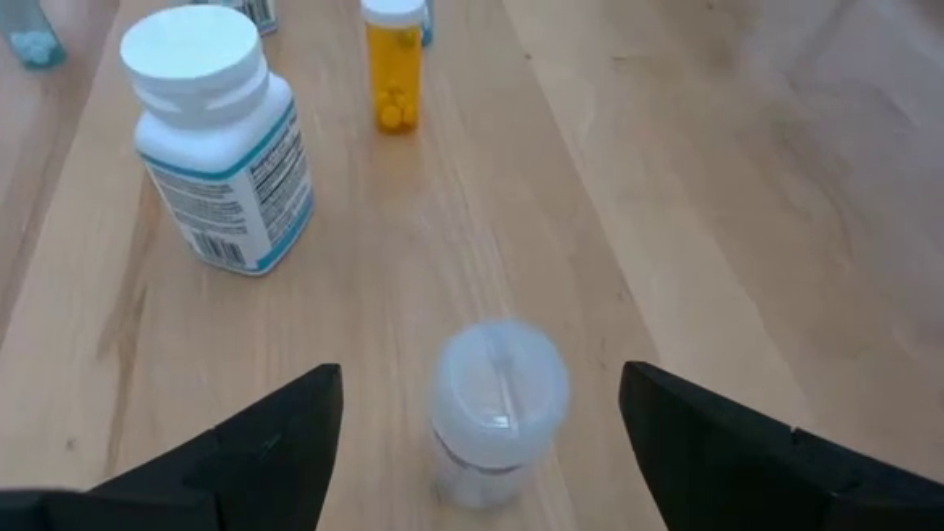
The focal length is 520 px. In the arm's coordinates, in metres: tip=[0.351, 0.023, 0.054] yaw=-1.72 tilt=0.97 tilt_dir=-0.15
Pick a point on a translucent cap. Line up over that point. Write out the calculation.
Translucent cap: at (501, 376)
Where the gripper would land: (475, 407)
Offset right in the picture ≈ 0.006 m
Offset up in the picture ≈ 0.007 m
Picture right, in the arm's axes = (cos(yaw), sin(yaw)) = (cos(-1.72), sin(-1.72)) = (-0.149, -0.989)
Picture up, in the arm's axes = (-sin(yaw), cos(yaw)) = (0.989, -0.149)
Move = offset right × picture right + offset up × picture up = 0.006 × (-0.149, -0.989) + 0.007 × (0.989, -0.149) = (0.006, -0.007) m
Target = tip + move = (0.351, 0.023) + (0.006, -0.007) = (0.357, 0.016) m
Length of the move = √(0.006² + (-0.007)²) = 0.009 m
Already lined up (within 0.02 m)? 0.009 < 0.02, so yes
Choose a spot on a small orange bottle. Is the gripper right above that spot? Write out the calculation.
Small orange bottle: at (397, 65)
Where the gripper would land: (475, 407)
Offset right in the picture ≈ -0.026 m
Offset up in the picture ≈ 0.164 m
Picture right, in the arm's axes = (cos(yaw), sin(yaw)) = (cos(-1.72), sin(-1.72)) = (-0.149, -0.989)
Picture up, in the arm's axes = (-sin(yaw), cos(yaw)) = (0.989, -0.149)
Move = offset right × picture right + offset up × picture up = -0.026 × (-0.149, -0.989) + 0.164 × (0.989, -0.149) = (0.166, 0.001) m
Target = tip + move = (0.351, 0.023) + (0.166, 0.001) = (0.517, 0.024) m
Length of the move = √(0.166² + 0.001²) = 0.166 m
Lined up (within 0.02 m)? 0.166 ≥ 0.02, so no
